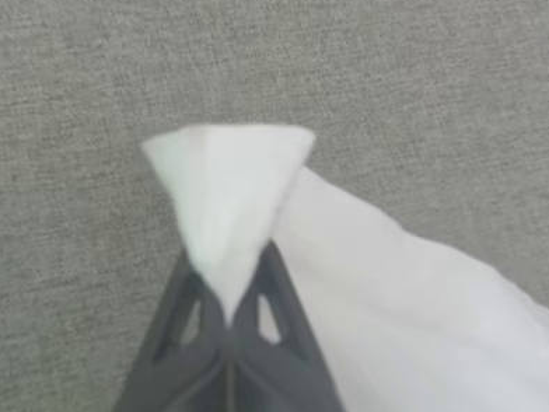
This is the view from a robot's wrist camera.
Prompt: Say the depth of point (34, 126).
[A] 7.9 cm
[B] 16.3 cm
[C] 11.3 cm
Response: [B]

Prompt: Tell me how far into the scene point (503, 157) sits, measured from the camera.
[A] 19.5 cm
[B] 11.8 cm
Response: [A]

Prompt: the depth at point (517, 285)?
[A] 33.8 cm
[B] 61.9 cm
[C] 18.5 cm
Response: [C]

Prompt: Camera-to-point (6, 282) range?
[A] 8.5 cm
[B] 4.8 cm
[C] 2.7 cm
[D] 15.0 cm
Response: [D]

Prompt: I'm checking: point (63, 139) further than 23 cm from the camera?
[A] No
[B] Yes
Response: [A]

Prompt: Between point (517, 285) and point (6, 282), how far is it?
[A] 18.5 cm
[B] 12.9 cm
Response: [B]

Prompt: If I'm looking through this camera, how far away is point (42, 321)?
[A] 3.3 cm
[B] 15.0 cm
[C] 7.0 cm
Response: [B]

